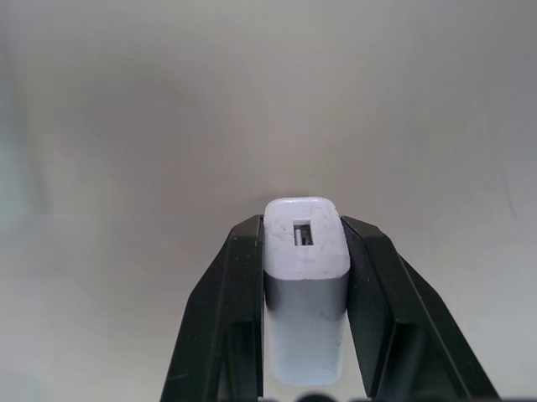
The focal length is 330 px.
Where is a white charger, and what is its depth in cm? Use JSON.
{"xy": [306, 261], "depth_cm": 7.9}
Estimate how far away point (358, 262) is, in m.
0.076
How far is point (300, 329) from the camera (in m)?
0.084
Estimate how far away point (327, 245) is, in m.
0.082
